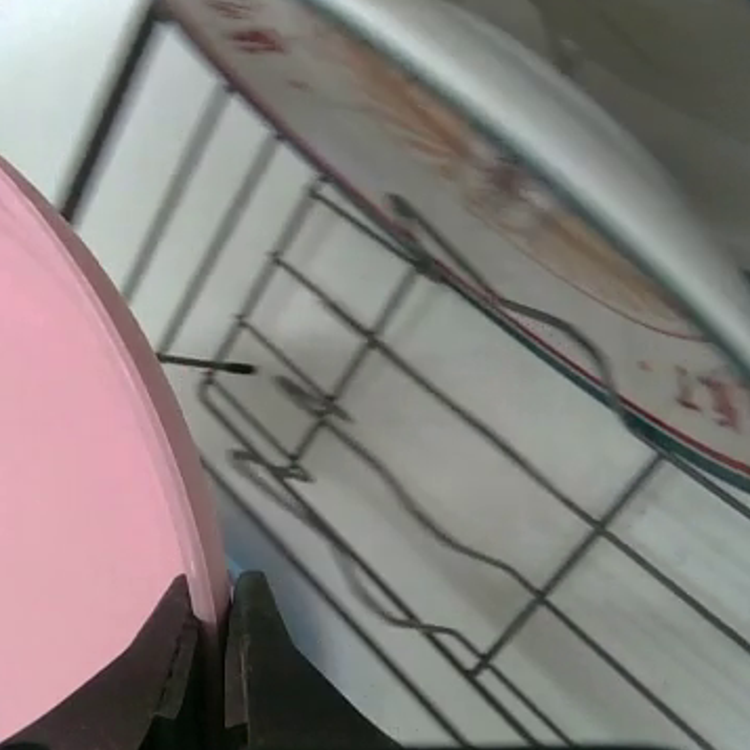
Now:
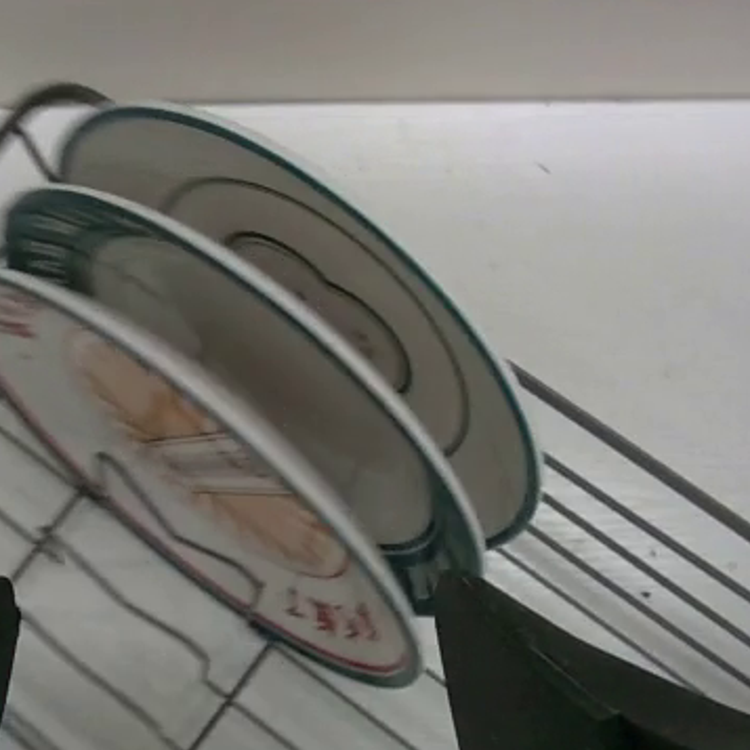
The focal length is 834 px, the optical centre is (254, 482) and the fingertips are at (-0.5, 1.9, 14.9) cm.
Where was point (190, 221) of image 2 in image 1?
out of view
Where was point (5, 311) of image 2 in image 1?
[228, 13]
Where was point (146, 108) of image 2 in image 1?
out of view
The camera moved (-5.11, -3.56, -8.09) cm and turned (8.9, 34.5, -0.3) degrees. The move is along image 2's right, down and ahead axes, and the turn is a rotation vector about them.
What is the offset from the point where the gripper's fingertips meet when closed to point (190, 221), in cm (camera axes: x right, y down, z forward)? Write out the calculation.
Match in image 1: out of view, so can't triangulate
Depth ≈ 24.5 cm
Right of the camera = (x - centre x) * depth / focal length = (190 - 254) * 24.5 / 834 = -1.9 cm
Down from the camera = (y - centre y) * depth / focal length = (221 - 482) * 24.5 / 834 = -7.7 cm
Offset = (right, down, depth) - fingertips = (-1.9, -7.7, 24.5) - (-0.5, 1.9, 14.9) = (-1.4, -9.6, 9.6) cm
Between the fingers? no
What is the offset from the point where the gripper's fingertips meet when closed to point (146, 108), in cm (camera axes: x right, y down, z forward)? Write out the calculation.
Match in image 1: out of view, so can't triangulate
Depth ≈ 21.3 cm
Right of the camera ≈ -2.8 cm
Down from the camera ≈ -9.7 cm
Offset = (right, down, depth) - fingertips = (-2.8, -9.7, 21.3) - (-0.5, 1.9, 14.9) = (-2.3, -11.6, 6.4) cm
Between the fingers? no
